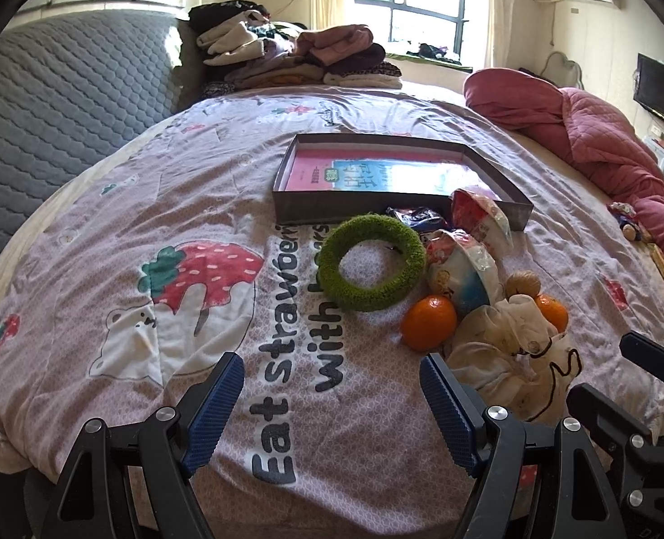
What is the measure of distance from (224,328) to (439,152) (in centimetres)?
44.4

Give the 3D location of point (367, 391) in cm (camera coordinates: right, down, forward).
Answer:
(2.0, 7.1, 15.0)

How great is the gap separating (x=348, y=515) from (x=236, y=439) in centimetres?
7.5

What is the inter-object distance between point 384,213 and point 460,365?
0.562ft

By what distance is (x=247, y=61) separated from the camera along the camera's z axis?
3.333 ft

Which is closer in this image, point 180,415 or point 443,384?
point 180,415

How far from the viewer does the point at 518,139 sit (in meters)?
0.66

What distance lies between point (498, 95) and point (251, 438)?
1.10 m

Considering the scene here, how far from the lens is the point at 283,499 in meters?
0.11

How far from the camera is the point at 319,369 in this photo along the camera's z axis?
0.523 ft

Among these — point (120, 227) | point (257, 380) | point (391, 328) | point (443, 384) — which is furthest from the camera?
point (120, 227)

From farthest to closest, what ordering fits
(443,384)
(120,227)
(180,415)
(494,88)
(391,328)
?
(494,88)
(120,227)
(391,328)
(443,384)
(180,415)

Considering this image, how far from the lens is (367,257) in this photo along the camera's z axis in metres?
0.23

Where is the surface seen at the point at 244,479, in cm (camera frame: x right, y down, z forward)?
(-4.7, 11.1, 11.2)

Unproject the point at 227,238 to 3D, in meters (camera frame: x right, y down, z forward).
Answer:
(-0.103, -0.032, 0.262)

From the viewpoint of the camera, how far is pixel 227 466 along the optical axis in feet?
0.38

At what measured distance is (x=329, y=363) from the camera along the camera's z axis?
6.41 inches

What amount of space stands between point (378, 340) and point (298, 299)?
64 millimetres

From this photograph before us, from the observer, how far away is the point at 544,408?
10.7 centimetres

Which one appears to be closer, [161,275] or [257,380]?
[257,380]

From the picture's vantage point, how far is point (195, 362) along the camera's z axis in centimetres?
15.4

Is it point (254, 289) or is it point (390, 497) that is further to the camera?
point (254, 289)

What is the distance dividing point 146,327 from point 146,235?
5.25 inches
